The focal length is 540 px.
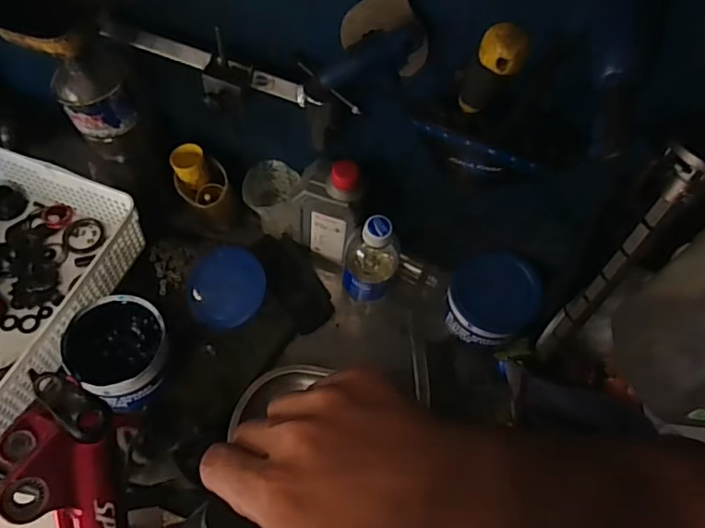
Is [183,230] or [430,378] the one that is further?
[183,230]

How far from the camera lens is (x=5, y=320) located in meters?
0.627

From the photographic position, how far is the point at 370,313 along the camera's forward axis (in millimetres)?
697

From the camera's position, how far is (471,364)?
0.658 metres

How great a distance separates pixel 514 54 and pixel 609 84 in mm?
99

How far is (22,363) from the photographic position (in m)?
0.528

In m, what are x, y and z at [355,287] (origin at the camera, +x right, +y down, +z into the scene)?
(0.004, 0.028, 0.642)

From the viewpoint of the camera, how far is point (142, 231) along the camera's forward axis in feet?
2.263

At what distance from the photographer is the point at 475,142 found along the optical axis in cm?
45.5

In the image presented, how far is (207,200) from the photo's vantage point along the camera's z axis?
65.9 cm

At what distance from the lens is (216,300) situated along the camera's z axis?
67.2cm

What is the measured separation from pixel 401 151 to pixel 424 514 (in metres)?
0.412

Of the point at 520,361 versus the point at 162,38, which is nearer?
the point at 162,38

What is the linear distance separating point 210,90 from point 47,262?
0.322 meters

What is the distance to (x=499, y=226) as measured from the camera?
1.987 ft

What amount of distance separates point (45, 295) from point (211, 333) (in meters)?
0.203

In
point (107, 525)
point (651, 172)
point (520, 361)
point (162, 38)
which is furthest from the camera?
point (520, 361)

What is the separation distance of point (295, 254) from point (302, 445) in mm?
487

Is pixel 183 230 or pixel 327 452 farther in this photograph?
pixel 183 230

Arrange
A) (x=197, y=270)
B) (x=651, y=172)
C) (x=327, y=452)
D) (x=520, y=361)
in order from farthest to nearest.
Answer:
(x=197, y=270), (x=520, y=361), (x=651, y=172), (x=327, y=452)

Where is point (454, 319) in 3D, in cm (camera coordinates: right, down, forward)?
(12.0, 6.6, 63.6)

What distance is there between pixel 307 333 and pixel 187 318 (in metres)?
0.149

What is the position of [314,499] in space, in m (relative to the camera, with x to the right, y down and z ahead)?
(-0.016, 0.098, 0.224)
